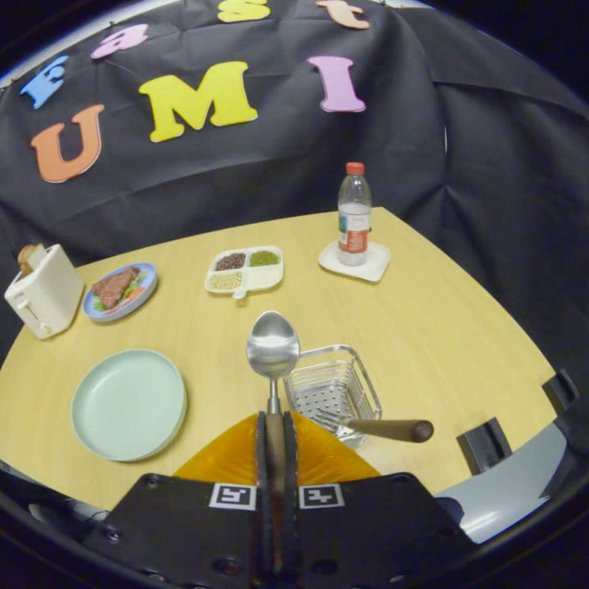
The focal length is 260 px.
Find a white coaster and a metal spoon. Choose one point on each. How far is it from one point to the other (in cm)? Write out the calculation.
White coaster: at (371, 271), depth ≈ 48.7 cm
Metal spoon: at (273, 346), depth ≈ 17.1 cm
Gap in the image plane ≈ 20.4 cm
Depth gap = 48.7 - 17.1 = 31.6 cm
Distance = sqrt(gap in the image plane^2 + depth gap^2) = sqrt(20.4^2 + 31.6^2) = 37.6 cm
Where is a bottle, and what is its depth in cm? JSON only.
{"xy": [353, 197], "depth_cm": 41.2}
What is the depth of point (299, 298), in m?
0.463
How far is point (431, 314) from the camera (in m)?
0.387
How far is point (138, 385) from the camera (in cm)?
32.8
